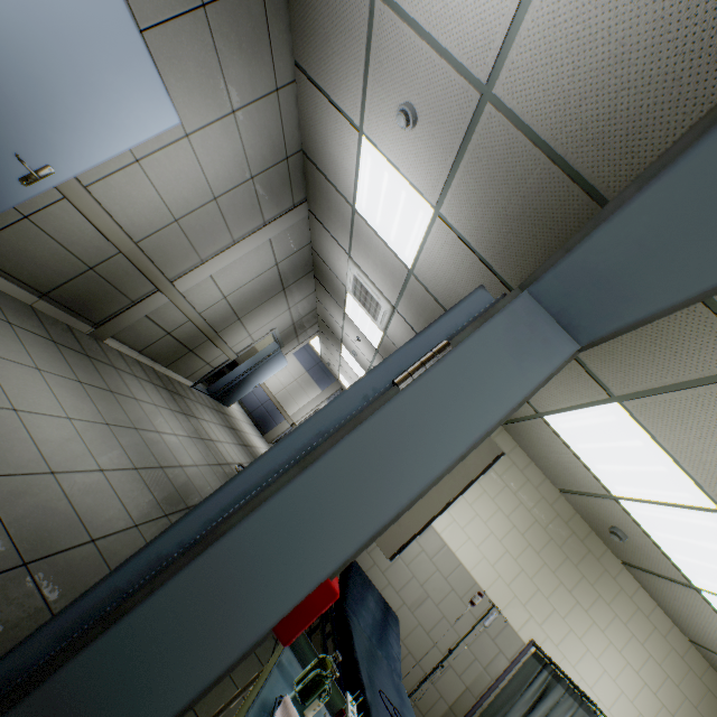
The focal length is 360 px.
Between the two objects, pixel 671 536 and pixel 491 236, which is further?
pixel 671 536

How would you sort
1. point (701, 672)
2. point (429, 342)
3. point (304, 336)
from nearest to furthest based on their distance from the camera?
point (429, 342)
point (701, 672)
point (304, 336)

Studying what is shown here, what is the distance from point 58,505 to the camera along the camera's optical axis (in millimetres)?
2102

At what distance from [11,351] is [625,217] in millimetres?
3748

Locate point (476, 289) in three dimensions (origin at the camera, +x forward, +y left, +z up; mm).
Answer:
(1057, -348, 203)

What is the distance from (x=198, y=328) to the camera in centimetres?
586

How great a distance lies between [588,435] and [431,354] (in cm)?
298

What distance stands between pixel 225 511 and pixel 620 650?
521cm

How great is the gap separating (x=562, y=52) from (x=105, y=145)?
2971 mm

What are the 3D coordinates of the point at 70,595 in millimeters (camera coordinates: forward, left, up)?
(1775, 1429, -1173)

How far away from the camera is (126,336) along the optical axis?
16.1ft

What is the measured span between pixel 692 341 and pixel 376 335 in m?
4.58

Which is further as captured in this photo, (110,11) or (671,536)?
(671,536)

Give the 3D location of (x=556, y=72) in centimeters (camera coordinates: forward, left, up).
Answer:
(168, -93, 134)

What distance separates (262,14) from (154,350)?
14.8 feet

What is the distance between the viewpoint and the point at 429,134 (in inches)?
99.7

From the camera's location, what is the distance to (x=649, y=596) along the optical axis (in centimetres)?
407

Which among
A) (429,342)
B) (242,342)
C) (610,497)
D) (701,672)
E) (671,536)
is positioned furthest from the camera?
(242,342)

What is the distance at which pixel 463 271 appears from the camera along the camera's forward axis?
3.18m

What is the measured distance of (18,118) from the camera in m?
2.23

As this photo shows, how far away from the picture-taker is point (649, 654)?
12.8 feet

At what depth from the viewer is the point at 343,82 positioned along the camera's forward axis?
293 centimetres

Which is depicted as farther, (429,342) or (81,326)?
(81,326)
